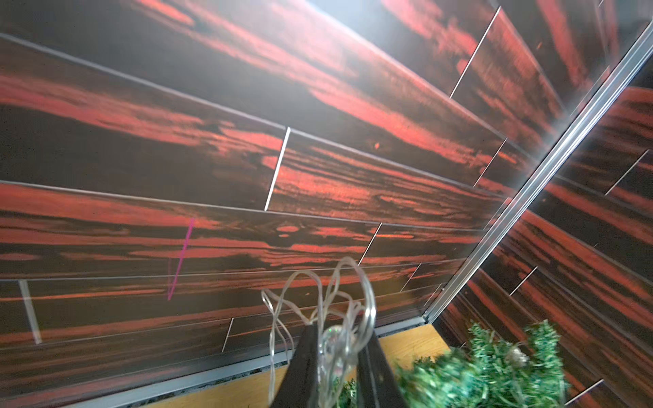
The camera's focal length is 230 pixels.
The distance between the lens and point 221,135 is 23.7 cm.
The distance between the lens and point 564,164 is 62.1 cm.
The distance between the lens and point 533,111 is 47.5 cm.
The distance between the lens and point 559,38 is 38.7 cm.
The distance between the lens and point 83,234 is 23.2 cm.
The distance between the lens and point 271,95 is 23.7 cm.
